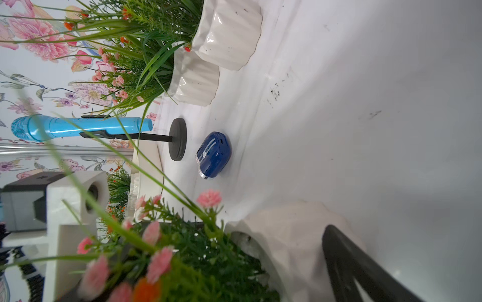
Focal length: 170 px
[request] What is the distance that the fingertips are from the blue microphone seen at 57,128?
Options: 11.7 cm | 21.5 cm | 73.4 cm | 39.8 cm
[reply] 39.8 cm
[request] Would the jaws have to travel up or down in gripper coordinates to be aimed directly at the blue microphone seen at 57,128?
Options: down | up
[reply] down
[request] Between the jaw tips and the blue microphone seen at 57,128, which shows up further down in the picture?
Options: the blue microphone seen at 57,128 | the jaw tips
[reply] the jaw tips
